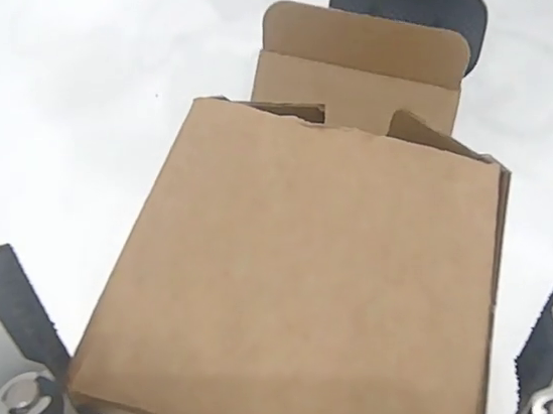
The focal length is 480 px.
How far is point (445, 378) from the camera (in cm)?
9.5
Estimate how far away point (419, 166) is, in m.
0.118
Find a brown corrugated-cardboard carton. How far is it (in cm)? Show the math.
Pixel: (294, 313)
Edges: (140, 214), (496, 282)
Size in pixels = √((496 - 140)² + (282 - 214)²) = 362 px
Physical size ≈ 8.1 cm
Distance = focal length · physical size / size in pixels = 480 · 8.1 / 362 = 10.7 cm
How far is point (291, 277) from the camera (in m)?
0.102
